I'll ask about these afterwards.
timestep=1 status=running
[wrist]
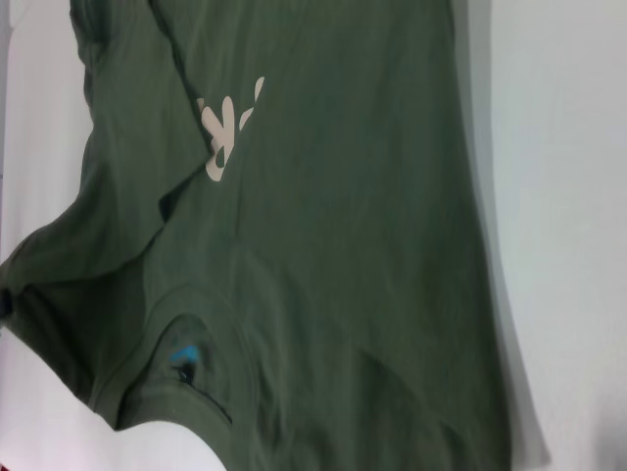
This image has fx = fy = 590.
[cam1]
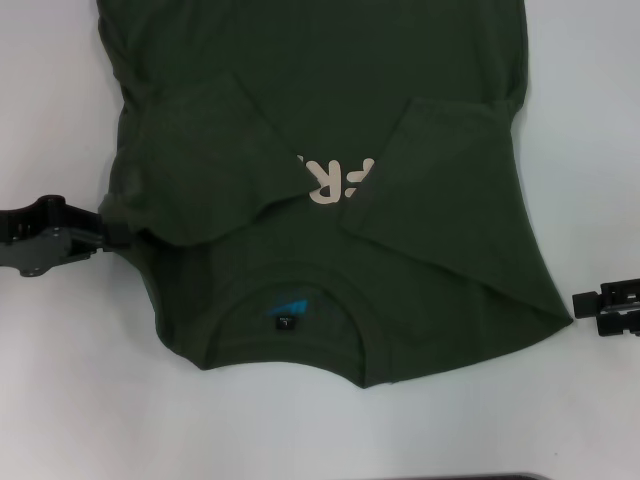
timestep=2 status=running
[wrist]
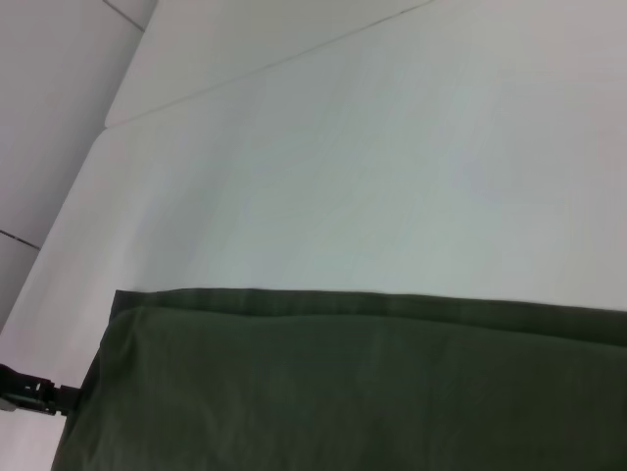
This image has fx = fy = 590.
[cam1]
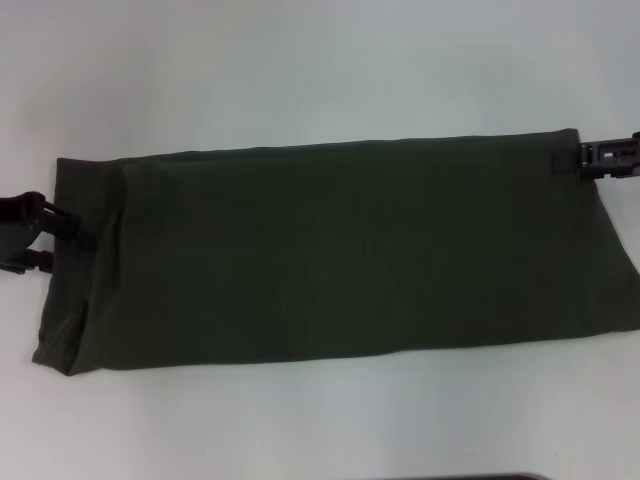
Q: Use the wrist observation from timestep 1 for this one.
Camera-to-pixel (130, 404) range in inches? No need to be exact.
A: 18 inches
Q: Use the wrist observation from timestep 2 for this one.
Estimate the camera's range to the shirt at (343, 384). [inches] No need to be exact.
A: 13 inches
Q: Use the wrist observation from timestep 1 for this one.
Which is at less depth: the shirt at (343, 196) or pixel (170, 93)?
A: The shirt at (343, 196)
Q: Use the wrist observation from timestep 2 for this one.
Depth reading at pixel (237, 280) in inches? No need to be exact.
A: 19 inches
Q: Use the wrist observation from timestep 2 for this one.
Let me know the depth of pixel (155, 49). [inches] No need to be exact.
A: 37 inches
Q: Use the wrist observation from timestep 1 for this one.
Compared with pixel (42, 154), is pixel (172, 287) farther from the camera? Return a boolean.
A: False
